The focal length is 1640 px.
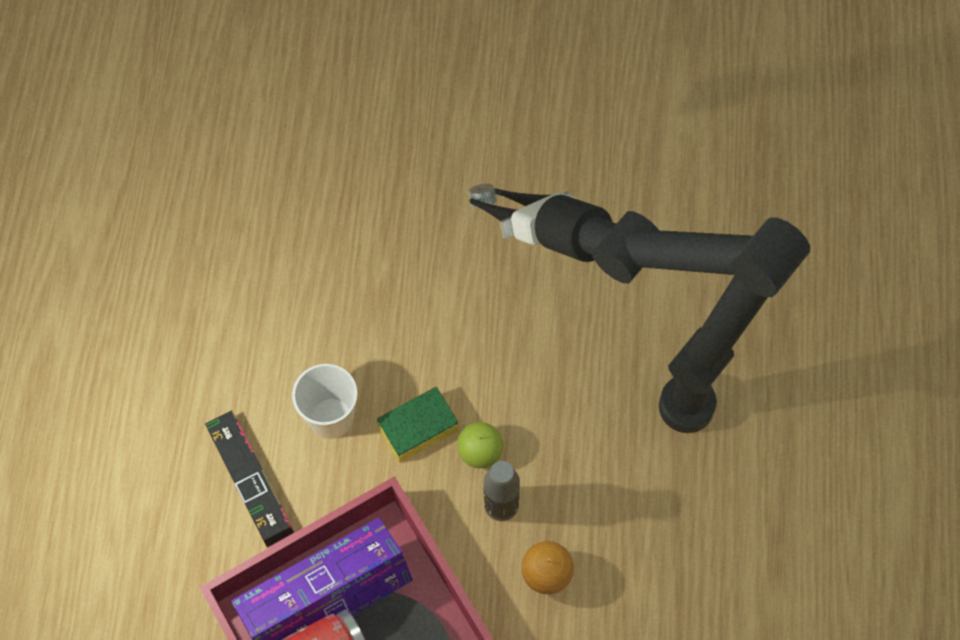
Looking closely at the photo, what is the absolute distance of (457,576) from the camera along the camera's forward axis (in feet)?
7.43

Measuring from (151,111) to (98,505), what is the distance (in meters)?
0.64

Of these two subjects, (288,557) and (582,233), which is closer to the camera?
(582,233)

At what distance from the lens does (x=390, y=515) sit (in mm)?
2297

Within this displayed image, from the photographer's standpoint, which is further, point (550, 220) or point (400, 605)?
point (400, 605)

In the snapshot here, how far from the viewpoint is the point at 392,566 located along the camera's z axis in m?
2.19

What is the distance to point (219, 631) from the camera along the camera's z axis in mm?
2238

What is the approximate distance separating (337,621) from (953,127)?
1215 millimetres

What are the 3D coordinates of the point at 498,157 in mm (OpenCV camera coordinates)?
(28, -250, 2521)

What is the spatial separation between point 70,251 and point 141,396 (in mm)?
264

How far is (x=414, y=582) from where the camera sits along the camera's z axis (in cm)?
226.0

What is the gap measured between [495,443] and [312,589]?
1.074ft

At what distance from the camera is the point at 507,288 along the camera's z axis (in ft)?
7.99

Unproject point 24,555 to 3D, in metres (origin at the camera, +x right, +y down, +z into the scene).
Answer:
(-0.634, 0.328, 2.282)

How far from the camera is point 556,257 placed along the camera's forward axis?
2454 mm

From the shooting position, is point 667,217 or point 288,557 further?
point 667,217

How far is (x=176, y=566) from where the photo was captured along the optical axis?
89.53 inches
